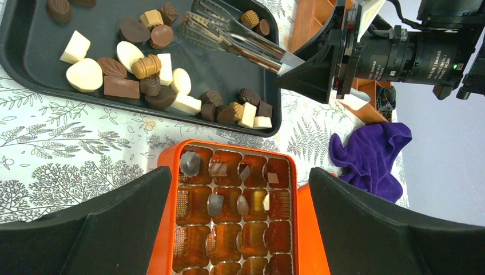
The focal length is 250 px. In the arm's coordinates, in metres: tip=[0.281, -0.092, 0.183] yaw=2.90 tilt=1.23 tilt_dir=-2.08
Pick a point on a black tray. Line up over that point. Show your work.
Black tray: pixel (34, 38)
Spot straight below the gripper: (150, 188)
Gap right in the picture ≈ -0.130 m
Gap up in the picture ≈ 0.138 m
Picture right, in the arm's axes = (cos(yaw), sin(yaw)) = (cos(2.90), sin(2.90)) = (-0.971, 0.239)
Picture up, in the arm's axes = (-sin(yaw), cos(yaw)) = (-0.239, -0.971)
Move = gap right · picture right + gap up · picture up = -0.130 · (-0.971, 0.239) + 0.138 · (-0.239, -0.971) = (0.093, -0.165) m
Goal = tip + move = (0.281, -0.092) + (0.093, -0.165) = (0.374, -0.257) m
Length of the move = √(0.093² + (-0.165)²) = 0.189 m
Already lined up (within 0.02 m)? 0.189 ≥ 0.02, so no
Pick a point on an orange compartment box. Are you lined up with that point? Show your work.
Orange compartment box: pixel (227, 230)
Spot straight below the gripper: (150, 188)
Gap right in the picture ≈ 0.089 m
Gap up in the picture ≈ -0.047 m
Picture right, in the arm's axes = (cos(yaw), sin(yaw)) = (cos(2.90), sin(2.90)) = (-0.971, 0.239)
Picture up, in the arm's axes = (-sin(yaw), cos(yaw)) = (-0.239, -0.971)
Move = gap right · picture right + gap up · picture up = 0.089 · (-0.971, 0.239) + (-0.047) · (-0.239, -0.971) = (-0.075, 0.067) m
Goal = tip + move = (0.281, -0.092) + (-0.075, 0.067) = (0.206, -0.025) m
Length of the move = √((-0.075)² + 0.067²) = 0.101 m
Lined up (within 0.02 m)? 0.101 ≥ 0.02, so no
